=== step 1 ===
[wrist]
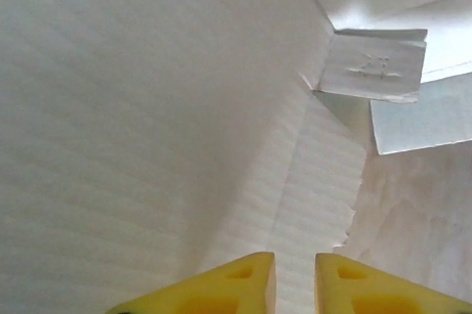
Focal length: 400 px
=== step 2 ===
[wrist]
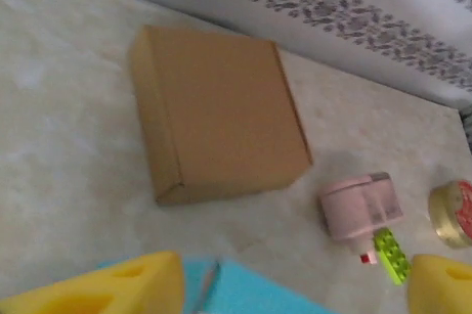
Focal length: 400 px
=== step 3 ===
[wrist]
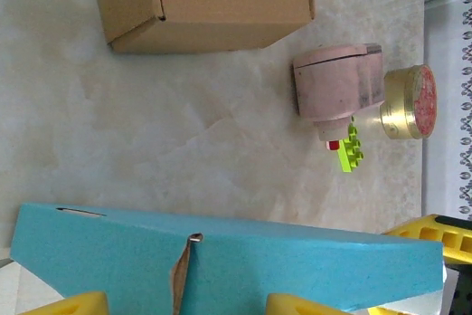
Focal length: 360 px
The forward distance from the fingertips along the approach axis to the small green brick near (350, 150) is 0.298 m.
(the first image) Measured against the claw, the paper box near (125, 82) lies left.
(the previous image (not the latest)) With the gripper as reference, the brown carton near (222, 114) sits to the left.
